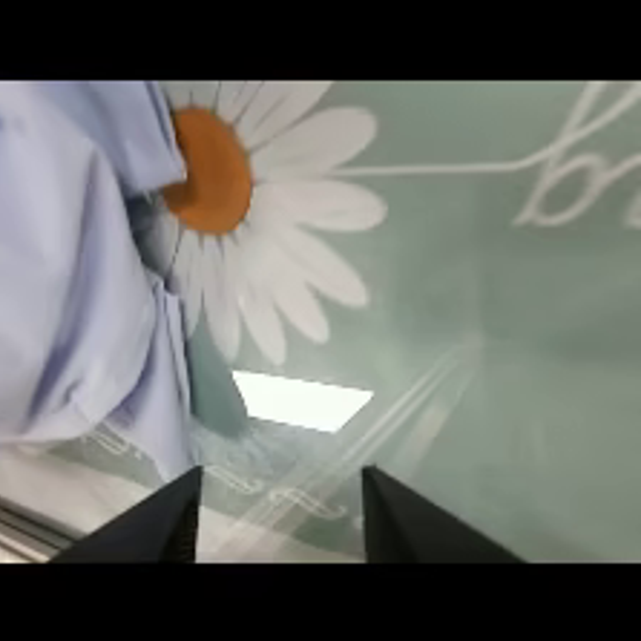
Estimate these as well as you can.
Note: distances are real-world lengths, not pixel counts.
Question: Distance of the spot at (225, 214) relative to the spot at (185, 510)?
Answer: 10.3cm

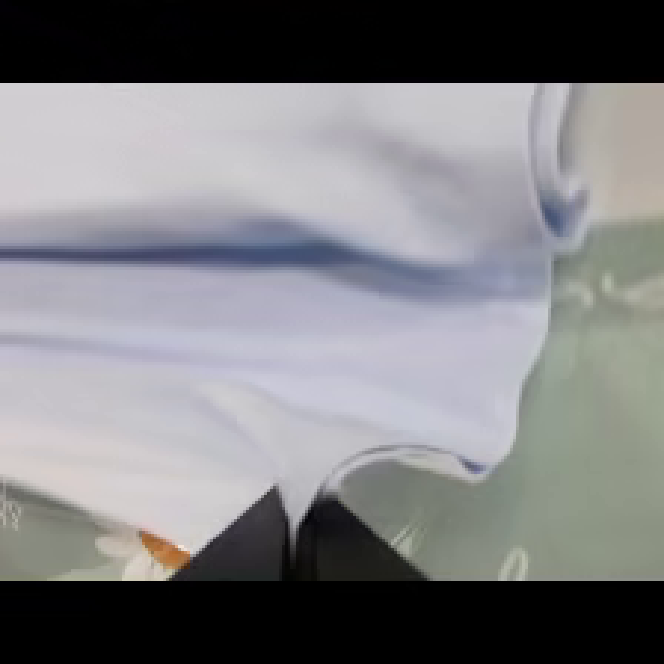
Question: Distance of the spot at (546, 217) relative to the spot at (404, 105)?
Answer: 6.1cm

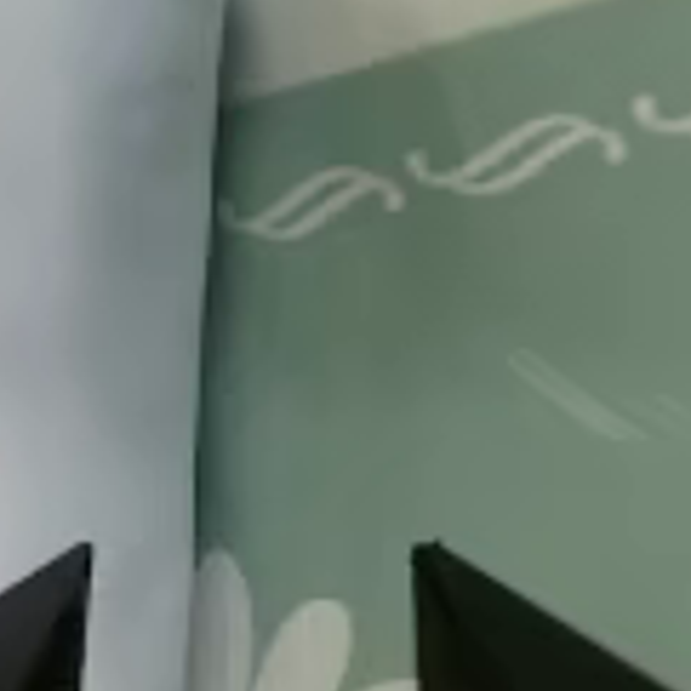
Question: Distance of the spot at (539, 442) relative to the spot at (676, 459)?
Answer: 2.1cm

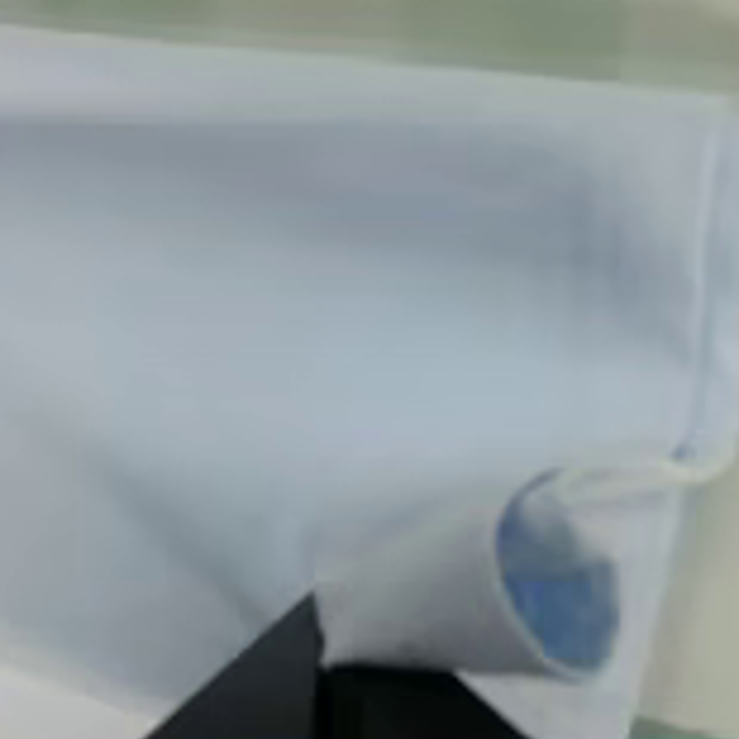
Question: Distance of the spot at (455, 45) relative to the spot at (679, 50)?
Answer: 4.3cm

